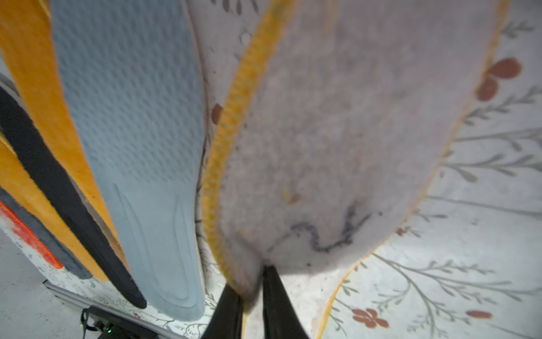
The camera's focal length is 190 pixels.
Q: Calculate the gripper-frame translation, excluding approach, that aligns the gripper with the light blue-grey insole at (141, 146). Measure in cm. Answer in a sentence.
A: Aligning the claw with the light blue-grey insole at (141, 146) in the end effector's frame takes 6.5 cm to the left and 5.0 cm up.
